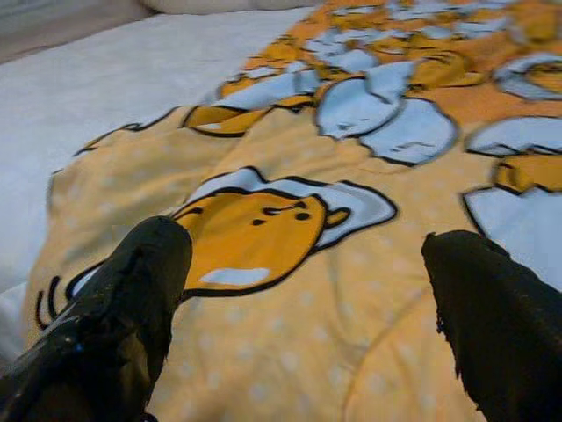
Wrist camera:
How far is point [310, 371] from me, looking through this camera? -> Roughly 21.7 centimetres.
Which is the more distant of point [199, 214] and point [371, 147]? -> Point [371, 147].
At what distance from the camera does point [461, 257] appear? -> Roughly 8.5 centimetres.
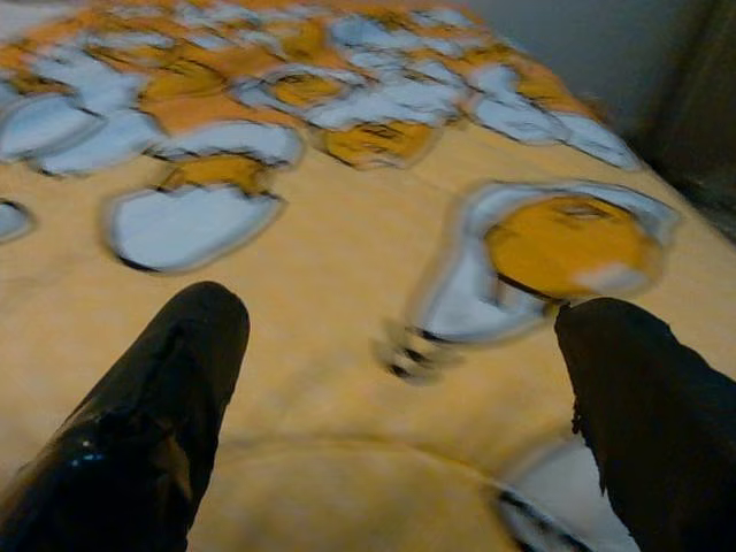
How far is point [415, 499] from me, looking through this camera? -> Roughly 20.8 centimetres.
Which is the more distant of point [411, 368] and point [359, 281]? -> Point [359, 281].
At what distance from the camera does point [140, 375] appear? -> Roughly 6.5 centimetres.
